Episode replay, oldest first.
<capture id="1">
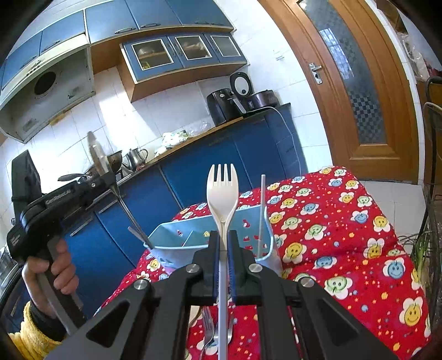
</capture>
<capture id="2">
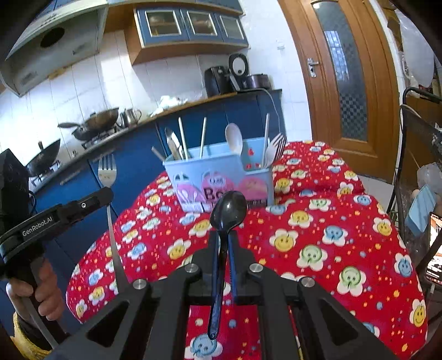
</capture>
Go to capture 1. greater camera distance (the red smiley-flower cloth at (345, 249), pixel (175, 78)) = pixel (175, 78)
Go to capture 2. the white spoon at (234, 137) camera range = 29 cm
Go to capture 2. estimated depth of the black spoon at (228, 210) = 12 cm
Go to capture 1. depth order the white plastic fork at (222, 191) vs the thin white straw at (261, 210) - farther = the thin white straw
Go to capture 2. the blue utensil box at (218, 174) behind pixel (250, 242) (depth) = 5 cm
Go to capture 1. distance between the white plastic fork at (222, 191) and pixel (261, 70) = 164 cm
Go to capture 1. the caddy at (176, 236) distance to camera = 29 cm
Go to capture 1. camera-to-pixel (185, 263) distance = 22 cm
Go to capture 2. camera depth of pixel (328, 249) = 17 cm
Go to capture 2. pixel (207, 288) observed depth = 7 cm
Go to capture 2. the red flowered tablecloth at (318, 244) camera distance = 19 cm
